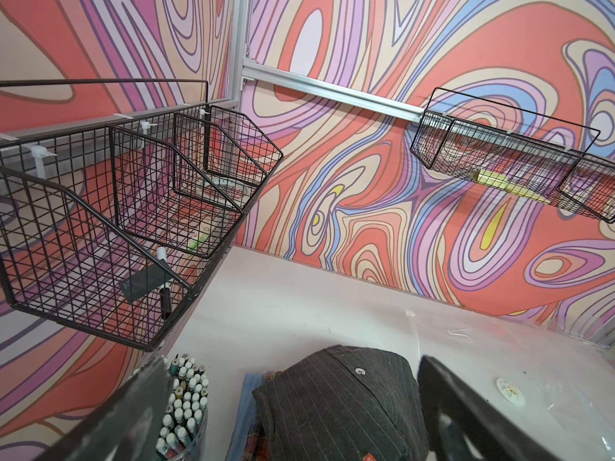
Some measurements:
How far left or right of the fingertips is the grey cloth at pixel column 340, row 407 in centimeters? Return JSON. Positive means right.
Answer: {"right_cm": 4.9}
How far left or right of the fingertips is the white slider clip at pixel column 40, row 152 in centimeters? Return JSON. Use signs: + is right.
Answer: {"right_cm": -18.5}
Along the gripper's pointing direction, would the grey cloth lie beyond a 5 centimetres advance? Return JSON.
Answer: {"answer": true}
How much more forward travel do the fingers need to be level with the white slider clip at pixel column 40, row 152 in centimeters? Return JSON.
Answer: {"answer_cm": 13.0}
